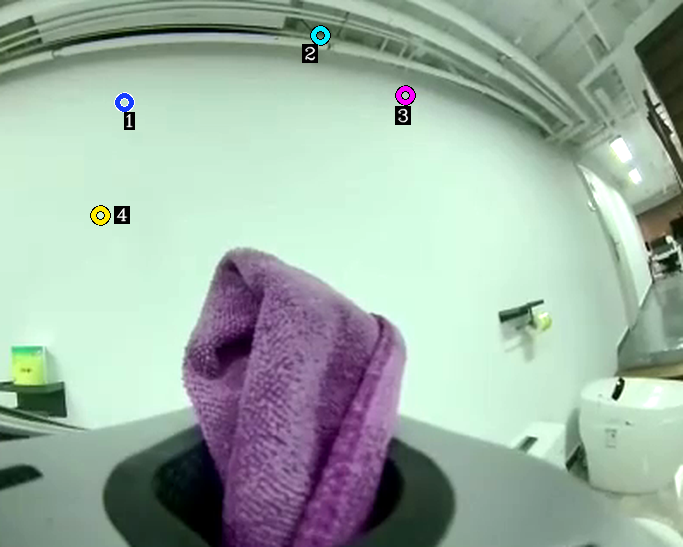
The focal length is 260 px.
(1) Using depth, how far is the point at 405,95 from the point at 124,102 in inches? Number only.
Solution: 56.9
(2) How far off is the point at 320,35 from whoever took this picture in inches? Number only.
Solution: 47.8
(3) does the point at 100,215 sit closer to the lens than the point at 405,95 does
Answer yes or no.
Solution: yes
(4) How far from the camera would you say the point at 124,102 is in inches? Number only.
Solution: 26.5
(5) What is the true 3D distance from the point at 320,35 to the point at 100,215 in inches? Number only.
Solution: 60.1
